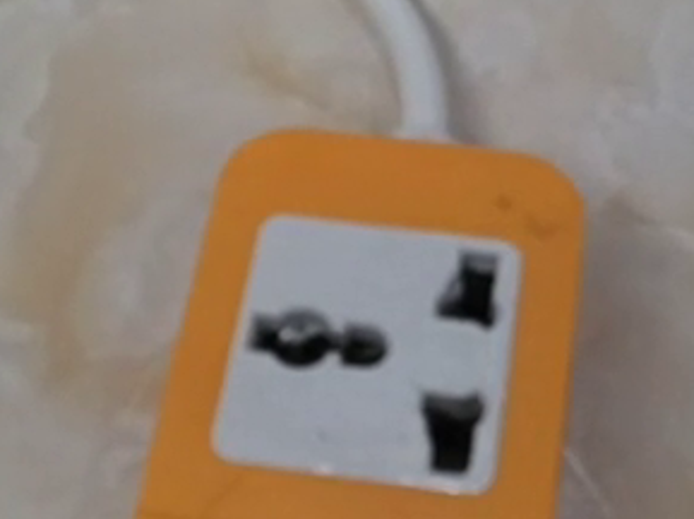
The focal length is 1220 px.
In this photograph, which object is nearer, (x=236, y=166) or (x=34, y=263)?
(x=236, y=166)

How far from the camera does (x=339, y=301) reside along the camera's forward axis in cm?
15.2

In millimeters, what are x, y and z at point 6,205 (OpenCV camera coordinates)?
(-56, -9, 200)

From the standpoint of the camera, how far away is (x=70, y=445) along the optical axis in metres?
0.18

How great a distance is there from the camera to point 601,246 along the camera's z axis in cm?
18.8

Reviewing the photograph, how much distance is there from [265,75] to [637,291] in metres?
0.07

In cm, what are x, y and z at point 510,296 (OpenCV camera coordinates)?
(2.0, 0.5, 15.0)

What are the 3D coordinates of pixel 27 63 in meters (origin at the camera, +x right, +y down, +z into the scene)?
(-0.057, -0.035, 0.214)

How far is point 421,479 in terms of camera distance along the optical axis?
0.14 metres

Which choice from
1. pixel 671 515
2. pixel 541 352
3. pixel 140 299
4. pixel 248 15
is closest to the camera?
pixel 541 352

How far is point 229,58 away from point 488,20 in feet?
0.15

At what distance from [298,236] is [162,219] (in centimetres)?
4.6

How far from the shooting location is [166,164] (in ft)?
0.66

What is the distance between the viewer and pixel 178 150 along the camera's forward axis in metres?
0.20

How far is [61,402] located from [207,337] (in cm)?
4.3

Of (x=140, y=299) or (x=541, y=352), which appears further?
(x=140, y=299)

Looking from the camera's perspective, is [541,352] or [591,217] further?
[591,217]

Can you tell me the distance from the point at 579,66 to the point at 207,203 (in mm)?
67

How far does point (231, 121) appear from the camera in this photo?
20.4 centimetres

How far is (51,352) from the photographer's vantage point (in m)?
0.19

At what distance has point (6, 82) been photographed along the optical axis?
212mm

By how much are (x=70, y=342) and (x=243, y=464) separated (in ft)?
0.18

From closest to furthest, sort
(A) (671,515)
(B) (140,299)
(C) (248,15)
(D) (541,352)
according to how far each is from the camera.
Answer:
(D) (541,352) → (A) (671,515) → (B) (140,299) → (C) (248,15)
